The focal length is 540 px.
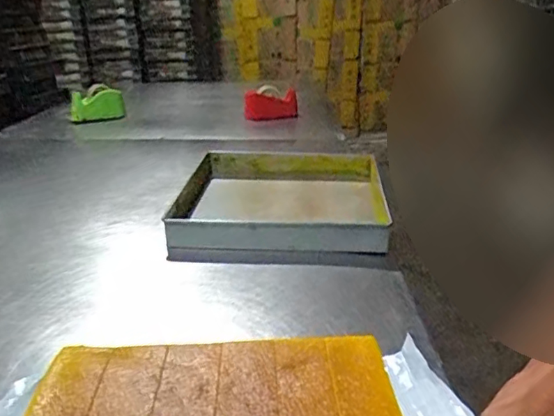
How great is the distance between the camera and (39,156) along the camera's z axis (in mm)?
1482

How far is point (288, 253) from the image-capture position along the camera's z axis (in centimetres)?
103.8

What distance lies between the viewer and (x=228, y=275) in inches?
38.71

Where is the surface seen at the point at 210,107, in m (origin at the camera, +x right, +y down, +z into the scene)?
(-0.274, -0.409, 2.213)

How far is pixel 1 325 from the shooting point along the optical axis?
33.38 inches

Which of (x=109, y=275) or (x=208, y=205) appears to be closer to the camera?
(x=109, y=275)

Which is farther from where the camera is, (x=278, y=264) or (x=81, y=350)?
(x=278, y=264)

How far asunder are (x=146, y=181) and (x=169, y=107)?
0.808 m

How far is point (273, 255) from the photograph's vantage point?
3.387 ft

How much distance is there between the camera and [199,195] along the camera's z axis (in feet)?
4.378

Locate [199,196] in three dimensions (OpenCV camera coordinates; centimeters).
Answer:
(-19.0, -2.8, 133.2)

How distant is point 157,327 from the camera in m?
0.881

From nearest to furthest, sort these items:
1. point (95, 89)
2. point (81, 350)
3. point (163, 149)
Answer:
point (81, 350)
point (163, 149)
point (95, 89)

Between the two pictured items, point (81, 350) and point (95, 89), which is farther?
point (95, 89)

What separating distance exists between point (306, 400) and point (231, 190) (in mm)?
808

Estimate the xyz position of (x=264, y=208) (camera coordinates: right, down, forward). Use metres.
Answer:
(-0.031, 0.001, 1.323)

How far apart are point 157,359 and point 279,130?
4.411 feet

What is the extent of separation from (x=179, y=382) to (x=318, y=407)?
17.5 cm

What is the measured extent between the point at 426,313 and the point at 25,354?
1.976 feet

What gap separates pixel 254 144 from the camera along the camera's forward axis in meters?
1.720

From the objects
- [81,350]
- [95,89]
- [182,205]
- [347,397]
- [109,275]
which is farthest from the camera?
[95,89]

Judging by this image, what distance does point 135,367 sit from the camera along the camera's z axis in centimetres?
69.5

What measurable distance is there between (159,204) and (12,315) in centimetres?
48.3
